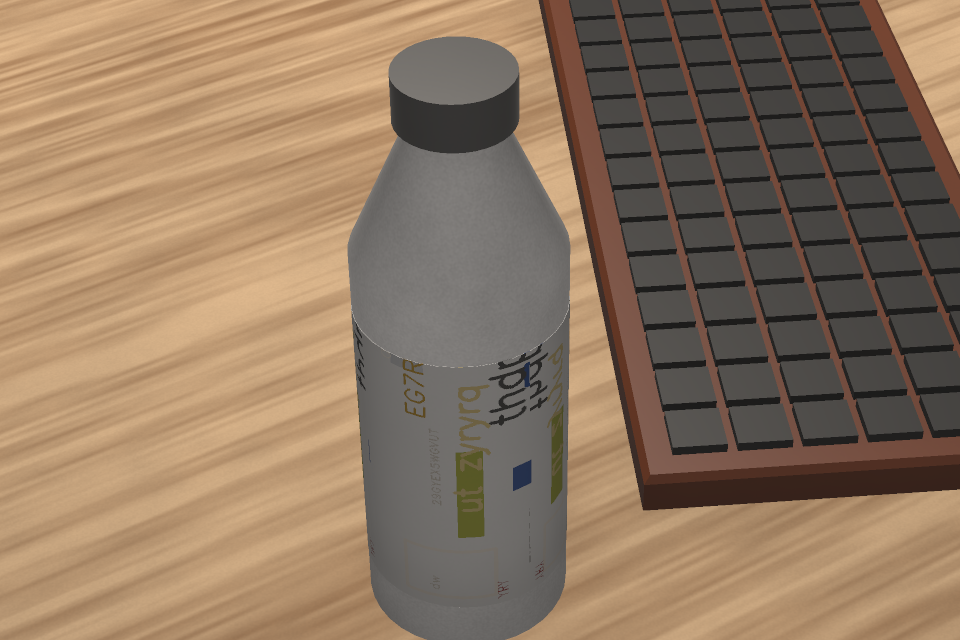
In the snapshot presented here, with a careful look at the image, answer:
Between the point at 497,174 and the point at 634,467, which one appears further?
the point at 634,467

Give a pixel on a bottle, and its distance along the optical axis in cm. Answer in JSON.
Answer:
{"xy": [461, 355], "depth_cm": 47.7}

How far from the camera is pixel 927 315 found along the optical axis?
62.1 centimetres

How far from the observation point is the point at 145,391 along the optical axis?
0.625 meters

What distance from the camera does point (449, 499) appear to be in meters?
0.506

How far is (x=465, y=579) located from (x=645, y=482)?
72 millimetres

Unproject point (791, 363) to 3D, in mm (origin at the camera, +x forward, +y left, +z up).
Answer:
(604, -94, -13)

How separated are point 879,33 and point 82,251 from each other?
30.9 cm

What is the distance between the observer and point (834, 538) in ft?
1.867

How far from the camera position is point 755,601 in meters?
0.551

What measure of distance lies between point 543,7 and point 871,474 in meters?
0.285

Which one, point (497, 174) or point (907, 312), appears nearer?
point (497, 174)

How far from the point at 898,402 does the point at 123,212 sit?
279 millimetres

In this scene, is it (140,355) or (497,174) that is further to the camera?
(140,355)

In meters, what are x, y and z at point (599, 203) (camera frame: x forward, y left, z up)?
(0.676, -0.040, 0.039)

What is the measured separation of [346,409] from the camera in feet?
2.023

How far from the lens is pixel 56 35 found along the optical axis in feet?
2.616

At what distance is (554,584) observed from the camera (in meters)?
0.545
